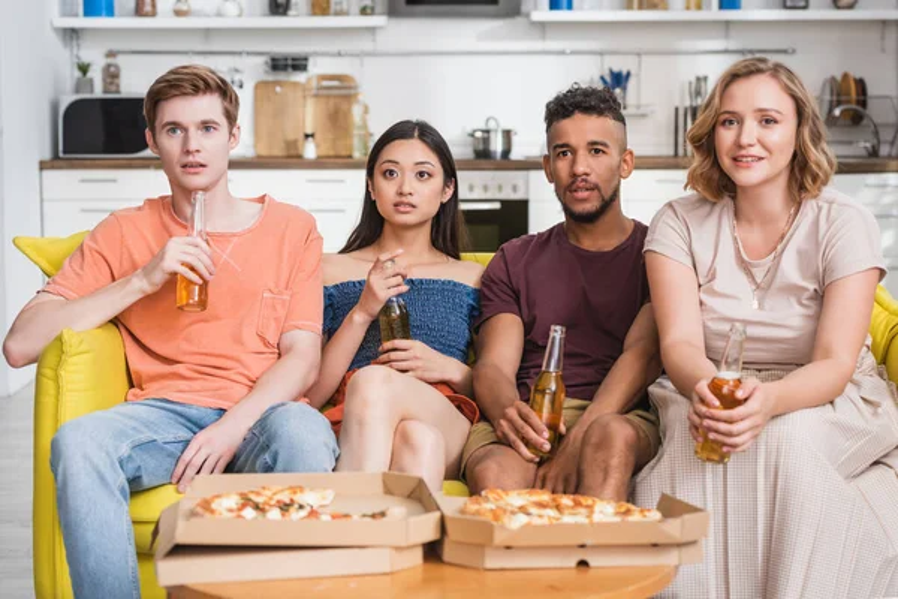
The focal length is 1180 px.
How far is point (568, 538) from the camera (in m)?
1.567
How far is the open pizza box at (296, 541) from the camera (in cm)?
152.7
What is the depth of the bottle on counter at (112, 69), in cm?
594.5
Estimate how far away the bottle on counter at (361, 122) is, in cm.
586.3
